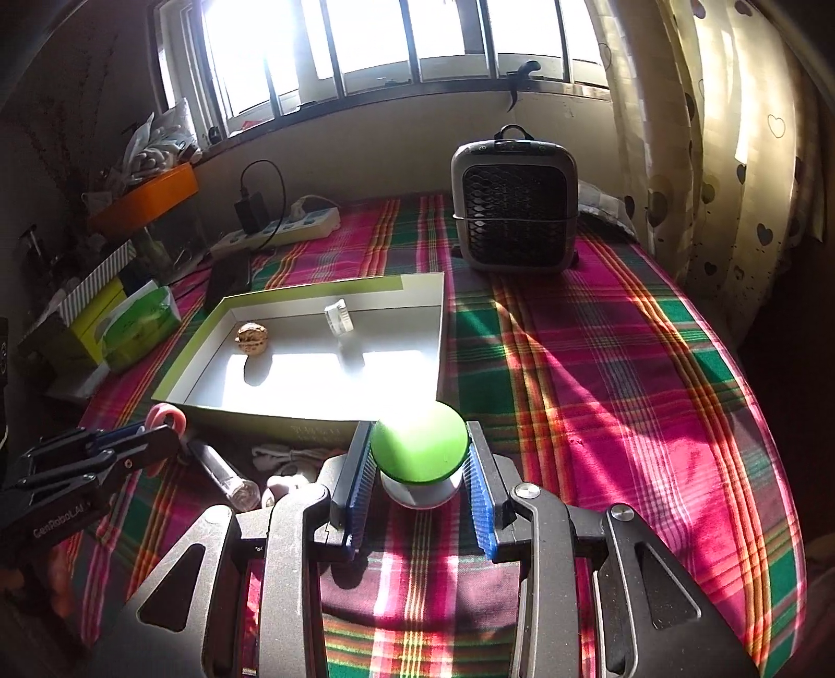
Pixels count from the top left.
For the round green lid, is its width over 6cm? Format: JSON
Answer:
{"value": false}
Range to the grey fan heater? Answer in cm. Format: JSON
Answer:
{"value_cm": 24.8}
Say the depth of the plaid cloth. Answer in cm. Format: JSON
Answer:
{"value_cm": 20.6}
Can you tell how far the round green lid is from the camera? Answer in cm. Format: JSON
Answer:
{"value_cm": 10.3}
